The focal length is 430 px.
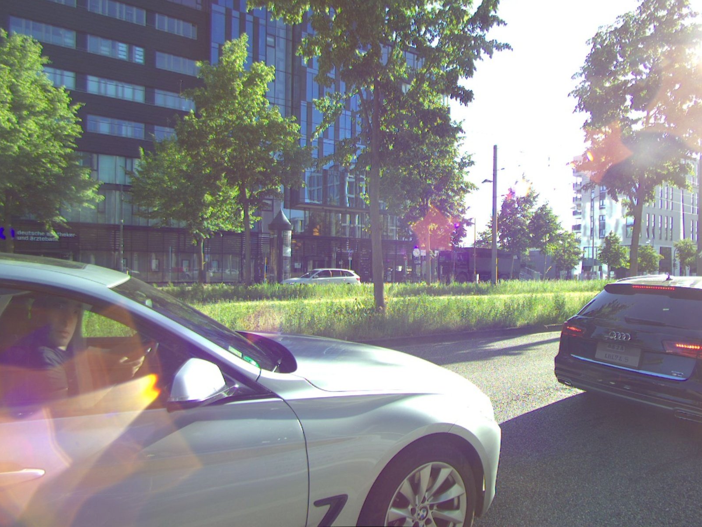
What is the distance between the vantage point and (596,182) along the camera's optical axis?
524 inches

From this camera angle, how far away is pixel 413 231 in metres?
36.4

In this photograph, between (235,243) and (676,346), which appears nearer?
(676,346)

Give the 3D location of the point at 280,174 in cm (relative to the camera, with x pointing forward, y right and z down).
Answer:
(1910, -309, -374)

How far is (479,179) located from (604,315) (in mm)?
24459

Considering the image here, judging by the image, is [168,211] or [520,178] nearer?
[168,211]

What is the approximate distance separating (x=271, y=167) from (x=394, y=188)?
19.5 feet

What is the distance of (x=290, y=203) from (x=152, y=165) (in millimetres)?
20220

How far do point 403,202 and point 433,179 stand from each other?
11.4 feet

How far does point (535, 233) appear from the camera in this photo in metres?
27.6

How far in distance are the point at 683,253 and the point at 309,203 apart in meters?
54.2

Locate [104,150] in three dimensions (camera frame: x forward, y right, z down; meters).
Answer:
(39.01, -21.56, -9.48)

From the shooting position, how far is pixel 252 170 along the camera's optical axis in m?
17.9

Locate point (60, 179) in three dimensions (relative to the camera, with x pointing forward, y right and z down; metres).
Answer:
(24.35, -15.81, -4.38)

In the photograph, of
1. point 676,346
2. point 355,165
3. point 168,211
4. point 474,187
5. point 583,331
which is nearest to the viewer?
point 676,346

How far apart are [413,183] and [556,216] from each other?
493 inches

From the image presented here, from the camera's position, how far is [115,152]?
129 ft

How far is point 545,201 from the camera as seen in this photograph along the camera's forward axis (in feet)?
90.9

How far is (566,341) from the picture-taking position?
470 cm

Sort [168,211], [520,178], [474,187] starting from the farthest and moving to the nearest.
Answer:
1. [520,178]
2. [168,211]
3. [474,187]

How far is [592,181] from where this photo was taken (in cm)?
1463

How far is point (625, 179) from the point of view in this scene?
14851 millimetres
